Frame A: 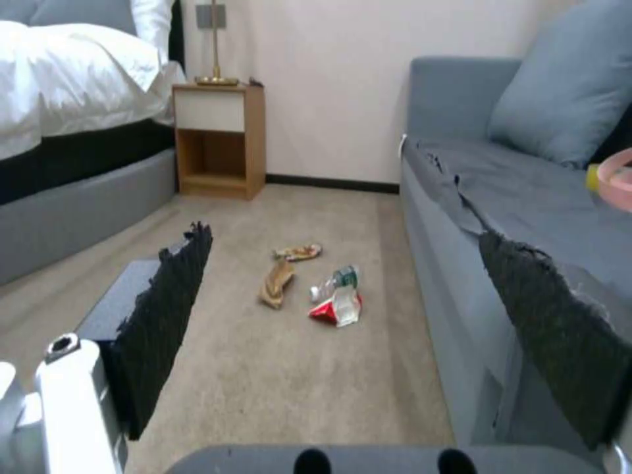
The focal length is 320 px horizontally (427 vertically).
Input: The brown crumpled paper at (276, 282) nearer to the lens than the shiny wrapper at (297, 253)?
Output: yes
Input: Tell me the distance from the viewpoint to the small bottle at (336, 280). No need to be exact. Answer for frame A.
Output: about 987 mm
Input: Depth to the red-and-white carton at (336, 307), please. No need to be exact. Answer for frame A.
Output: about 904 mm
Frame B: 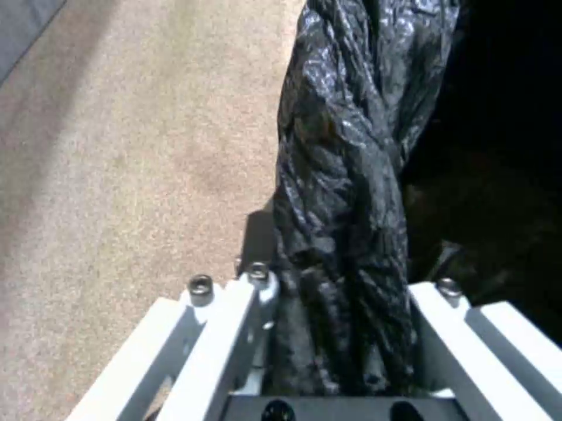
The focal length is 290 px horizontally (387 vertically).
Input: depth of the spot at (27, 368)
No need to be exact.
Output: about 302 mm
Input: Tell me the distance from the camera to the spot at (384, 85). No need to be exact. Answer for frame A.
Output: about 1788 mm
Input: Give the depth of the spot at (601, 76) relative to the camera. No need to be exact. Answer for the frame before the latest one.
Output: about 962 mm
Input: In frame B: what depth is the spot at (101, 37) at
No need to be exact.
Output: about 487 mm
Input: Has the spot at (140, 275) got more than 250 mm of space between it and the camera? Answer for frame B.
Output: yes
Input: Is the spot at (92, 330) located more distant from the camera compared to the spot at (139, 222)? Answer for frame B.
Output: no
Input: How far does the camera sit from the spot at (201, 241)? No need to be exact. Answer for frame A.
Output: about 108 mm
